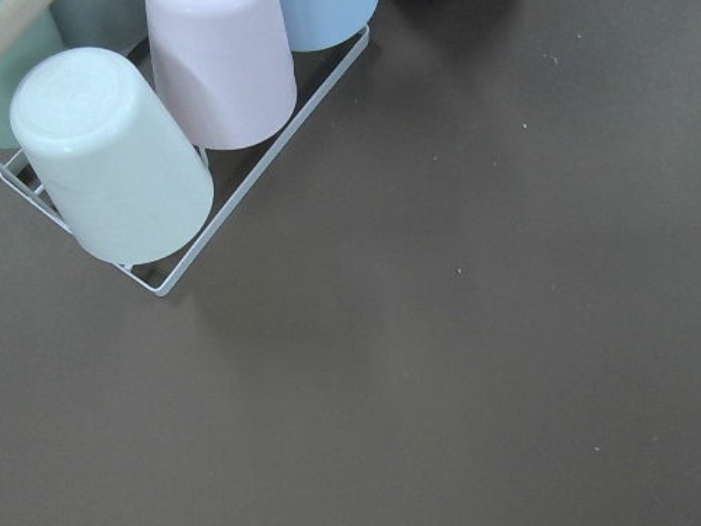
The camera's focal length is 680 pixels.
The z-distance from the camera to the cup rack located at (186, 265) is 424 millimetres.
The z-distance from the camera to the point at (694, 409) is 408 millimetres.
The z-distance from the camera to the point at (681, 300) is 427 millimetres.
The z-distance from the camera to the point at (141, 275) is 424 millimetres.
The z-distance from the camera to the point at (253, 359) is 411 millimetres.
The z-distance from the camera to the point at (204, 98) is 327 millimetres.
